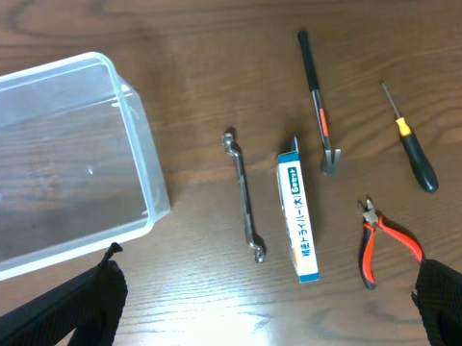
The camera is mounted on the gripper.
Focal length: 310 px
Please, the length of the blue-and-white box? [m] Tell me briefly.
Around 0.132 m, longest side.
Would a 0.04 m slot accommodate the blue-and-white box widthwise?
Yep.
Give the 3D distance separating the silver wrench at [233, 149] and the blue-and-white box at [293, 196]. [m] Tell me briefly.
~0.111 m
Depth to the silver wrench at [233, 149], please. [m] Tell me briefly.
0.388 m, roughly.
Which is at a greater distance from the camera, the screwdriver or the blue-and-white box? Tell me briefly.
The screwdriver is the farther one.
